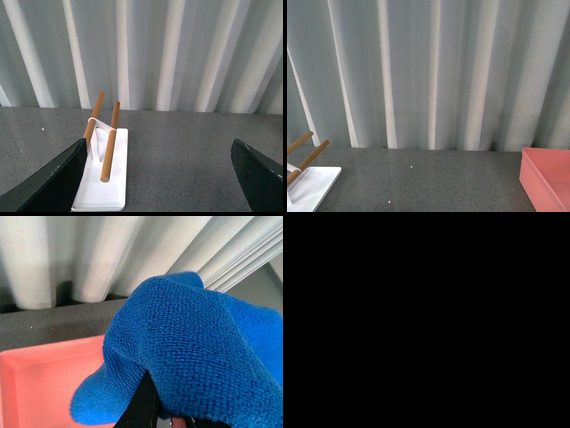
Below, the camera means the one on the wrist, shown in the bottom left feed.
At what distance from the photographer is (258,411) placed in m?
0.06

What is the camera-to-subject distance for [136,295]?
0.358 ft

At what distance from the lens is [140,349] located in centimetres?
9.0

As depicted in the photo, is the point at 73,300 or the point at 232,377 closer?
the point at 232,377

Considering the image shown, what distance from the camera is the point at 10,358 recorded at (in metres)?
0.34

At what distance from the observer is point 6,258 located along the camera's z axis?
318mm

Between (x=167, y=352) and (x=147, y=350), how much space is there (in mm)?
12

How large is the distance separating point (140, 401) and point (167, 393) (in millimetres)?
10

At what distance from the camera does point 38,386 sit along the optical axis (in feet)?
1.30

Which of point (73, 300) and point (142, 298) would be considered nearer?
point (142, 298)

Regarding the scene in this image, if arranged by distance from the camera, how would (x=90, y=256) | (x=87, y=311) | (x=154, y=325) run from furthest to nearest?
(x=87, y=311)
(x=90, y=256)
(x=154, y=325)

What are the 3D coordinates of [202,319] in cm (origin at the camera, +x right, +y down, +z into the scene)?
(2.8, -0.1, 8.5)

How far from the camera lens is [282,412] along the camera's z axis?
0.06m

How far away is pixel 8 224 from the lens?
10.05 inches

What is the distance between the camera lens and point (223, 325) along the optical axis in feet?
0.28

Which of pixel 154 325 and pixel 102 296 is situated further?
pixel 102 296

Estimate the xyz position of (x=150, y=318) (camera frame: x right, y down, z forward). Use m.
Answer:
(0.004, -0.002, 0.092)

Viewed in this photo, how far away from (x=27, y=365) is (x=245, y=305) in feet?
1.42

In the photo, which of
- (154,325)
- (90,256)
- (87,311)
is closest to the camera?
(154,325)

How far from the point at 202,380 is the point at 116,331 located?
59mm

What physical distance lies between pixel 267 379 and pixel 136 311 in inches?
2.64

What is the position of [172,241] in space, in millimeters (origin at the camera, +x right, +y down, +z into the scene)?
(69, -176, 409)

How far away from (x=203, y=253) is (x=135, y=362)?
44.0cm
